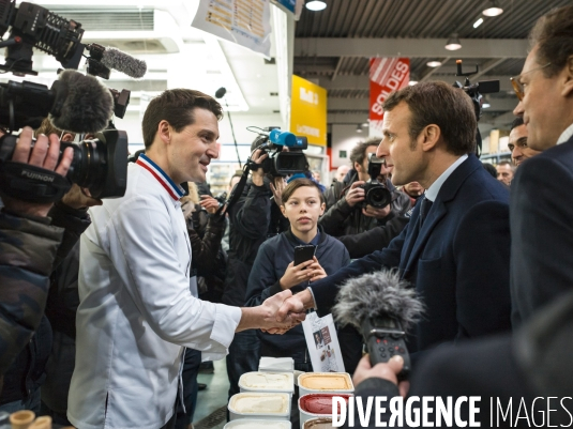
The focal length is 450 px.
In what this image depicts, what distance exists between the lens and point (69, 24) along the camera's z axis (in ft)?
4.23

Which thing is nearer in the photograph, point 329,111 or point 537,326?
point 537,326

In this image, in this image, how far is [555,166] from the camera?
2.54 ft

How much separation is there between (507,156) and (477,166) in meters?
5.66

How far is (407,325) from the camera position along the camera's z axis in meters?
0.92

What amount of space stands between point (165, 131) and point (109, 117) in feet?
1.86

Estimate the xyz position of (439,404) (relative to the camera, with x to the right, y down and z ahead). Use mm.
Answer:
(199, 248, 579)

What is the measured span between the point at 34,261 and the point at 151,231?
1.46 ft

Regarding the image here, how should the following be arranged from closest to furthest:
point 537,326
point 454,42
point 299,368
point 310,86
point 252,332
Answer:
point 537,326
point 299,368
point 252,332
point 310,86
point 454,42

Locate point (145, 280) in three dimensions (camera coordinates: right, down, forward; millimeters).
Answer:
(-423, 199, 1339)

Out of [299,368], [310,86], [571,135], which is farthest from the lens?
[310,86]

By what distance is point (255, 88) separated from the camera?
354 inches

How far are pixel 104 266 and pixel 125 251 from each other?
134mm

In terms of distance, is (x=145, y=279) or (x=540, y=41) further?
(x=145, y=279)

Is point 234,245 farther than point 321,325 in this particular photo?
Yes

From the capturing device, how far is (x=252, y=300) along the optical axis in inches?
94.0

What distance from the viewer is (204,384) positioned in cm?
381

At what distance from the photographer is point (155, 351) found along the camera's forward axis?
1433 mm

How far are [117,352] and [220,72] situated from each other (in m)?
7.25

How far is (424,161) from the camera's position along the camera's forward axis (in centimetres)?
156

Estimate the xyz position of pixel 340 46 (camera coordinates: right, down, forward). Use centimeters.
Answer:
(112, -352, 935)

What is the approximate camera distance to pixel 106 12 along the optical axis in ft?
16.2

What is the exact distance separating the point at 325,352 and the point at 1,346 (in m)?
1.25
